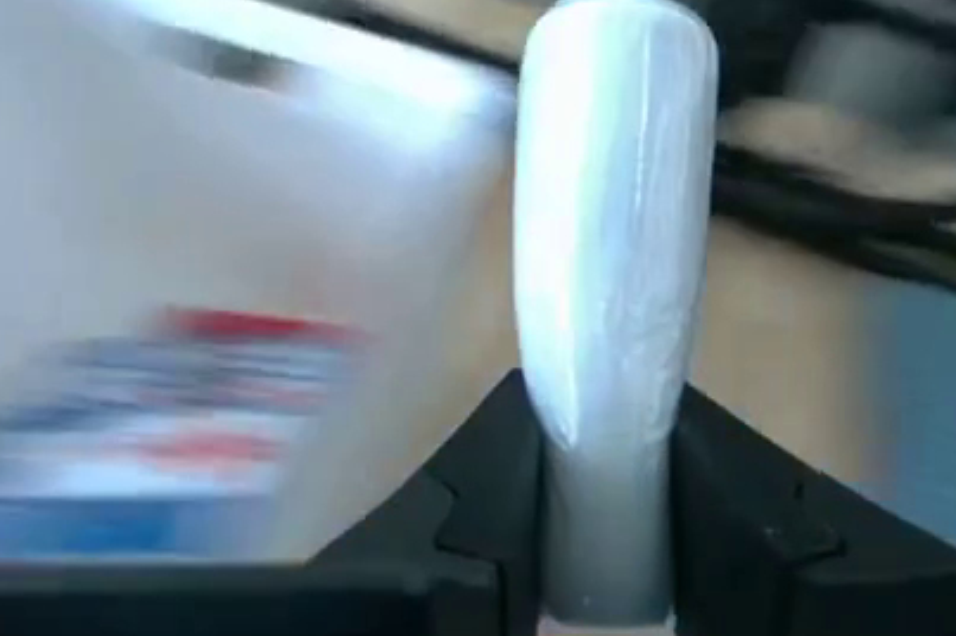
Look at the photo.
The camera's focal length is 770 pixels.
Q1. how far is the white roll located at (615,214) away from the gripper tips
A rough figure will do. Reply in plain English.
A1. The white roll located at (615,214) lies roughly 4cm from the fingertips.

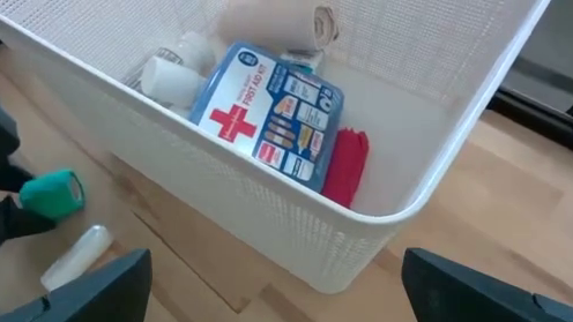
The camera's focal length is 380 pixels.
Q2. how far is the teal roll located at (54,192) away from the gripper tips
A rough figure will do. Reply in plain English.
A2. The teal roll located at (54,192) lies roughly 34cm from the fingertips.

